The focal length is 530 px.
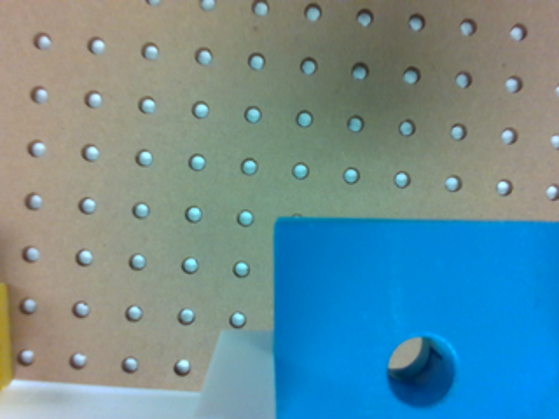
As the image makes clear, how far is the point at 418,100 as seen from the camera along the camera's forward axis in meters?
0.264

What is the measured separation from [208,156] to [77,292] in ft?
0.302

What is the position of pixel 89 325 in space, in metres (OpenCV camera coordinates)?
(-0.093, 0.057, 0.264)

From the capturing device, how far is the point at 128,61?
0.258 meters

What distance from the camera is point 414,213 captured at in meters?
0.267

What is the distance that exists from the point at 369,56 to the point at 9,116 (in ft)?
0.573

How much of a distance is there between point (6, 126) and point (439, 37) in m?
0.213

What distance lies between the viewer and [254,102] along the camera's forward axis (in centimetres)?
26.1

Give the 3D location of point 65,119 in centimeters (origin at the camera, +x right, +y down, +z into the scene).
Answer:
(-10.3, -4.2, 25.8)

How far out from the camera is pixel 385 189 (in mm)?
265

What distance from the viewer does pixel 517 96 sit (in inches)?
10.49

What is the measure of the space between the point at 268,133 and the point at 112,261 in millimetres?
98

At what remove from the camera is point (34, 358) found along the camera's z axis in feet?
0.865

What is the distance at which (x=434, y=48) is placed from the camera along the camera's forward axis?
0.864ft

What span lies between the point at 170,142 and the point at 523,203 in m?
0.177

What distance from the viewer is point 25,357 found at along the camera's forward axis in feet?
0.864

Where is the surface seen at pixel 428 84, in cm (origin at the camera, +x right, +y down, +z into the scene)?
(7.3, -6.1, 26.4)

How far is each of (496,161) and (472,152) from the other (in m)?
0.013
